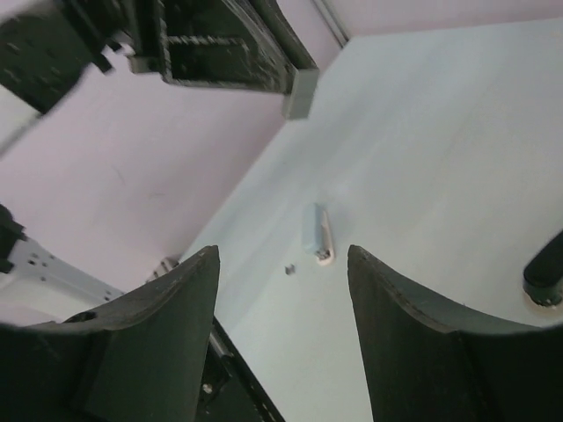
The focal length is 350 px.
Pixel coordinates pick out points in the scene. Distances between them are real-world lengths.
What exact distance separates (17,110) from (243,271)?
1.470 ft

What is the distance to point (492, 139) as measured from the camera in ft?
1.547

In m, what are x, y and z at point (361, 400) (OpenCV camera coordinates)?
(0.088, 0.218, 0.396)

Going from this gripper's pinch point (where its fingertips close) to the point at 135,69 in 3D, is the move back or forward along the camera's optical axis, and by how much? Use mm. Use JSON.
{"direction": "forward", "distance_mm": 58}

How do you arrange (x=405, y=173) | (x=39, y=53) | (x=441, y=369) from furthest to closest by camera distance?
(x=405, y=173) > (x=39, y=53) > (x=441, y=369)

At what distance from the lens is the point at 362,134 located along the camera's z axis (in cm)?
65.1

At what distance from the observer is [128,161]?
2.323 feet

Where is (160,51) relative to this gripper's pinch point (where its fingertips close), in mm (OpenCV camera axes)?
(-73, -112, 52)

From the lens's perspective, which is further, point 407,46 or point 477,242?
point 407,46

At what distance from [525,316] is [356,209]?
0.276 m

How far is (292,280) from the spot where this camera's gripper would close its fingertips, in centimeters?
42.6

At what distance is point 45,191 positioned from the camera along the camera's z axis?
25.69 inches

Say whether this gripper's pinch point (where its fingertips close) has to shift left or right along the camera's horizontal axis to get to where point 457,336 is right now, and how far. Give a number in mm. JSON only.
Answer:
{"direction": "right", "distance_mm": 29}

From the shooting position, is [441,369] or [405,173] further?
[405,173]

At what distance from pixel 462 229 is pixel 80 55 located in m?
0.437

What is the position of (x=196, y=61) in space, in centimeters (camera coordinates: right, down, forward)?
(-5.3, -9.0, 20.3)

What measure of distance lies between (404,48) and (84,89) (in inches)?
24.97

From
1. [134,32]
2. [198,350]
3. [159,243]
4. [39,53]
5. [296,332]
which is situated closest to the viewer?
[198,350]

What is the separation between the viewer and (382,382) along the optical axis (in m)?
0.096

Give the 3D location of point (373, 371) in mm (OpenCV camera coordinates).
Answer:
(27, 49, 106)

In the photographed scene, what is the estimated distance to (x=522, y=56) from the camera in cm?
50.9

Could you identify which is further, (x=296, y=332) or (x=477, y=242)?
(x=296, y=332)

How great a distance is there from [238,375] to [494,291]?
374mm

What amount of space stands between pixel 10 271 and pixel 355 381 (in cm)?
42.3

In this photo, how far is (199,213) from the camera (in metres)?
0.825

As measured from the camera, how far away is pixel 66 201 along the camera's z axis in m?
0.677

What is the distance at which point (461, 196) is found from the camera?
45.5cm
